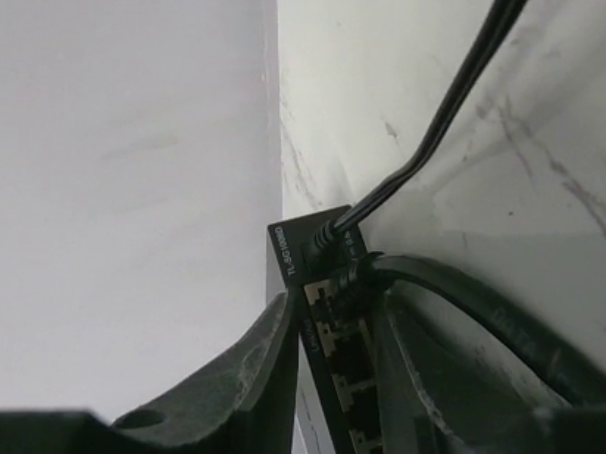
Seen from the camera, the spot at pixel (x=156, y=187) lies at a depth of 30.1 centimetres.
A string stretched from the spot at pixel (x=439, y=204) to the spot at pixel (x=537, y=390) would measure 3.7 centimetres.
The spot at pixel (x=439, y=204) appears at a camera distance of 10.6 centimetres.
Of the spot at pixel (x=525, y=182) and the spot at pixel (x=215, y=81), nearest the camera position is the spot at pixel (x=525, y=182).
The distance from the camera to the spot at pixel (x=555, y=69) is 6.4 centimetres.
The picture puts the spot at pixel (x=537, y=390) at a depth of 8.5 centimetres.
The distance of the spot at pixel (x=156, y=187) from the spot at pixel (x=525, y=182) is about 24.9 centimetres.
The depth of the spot at pixel (x=181, y=297) is 42.0 centimetres.
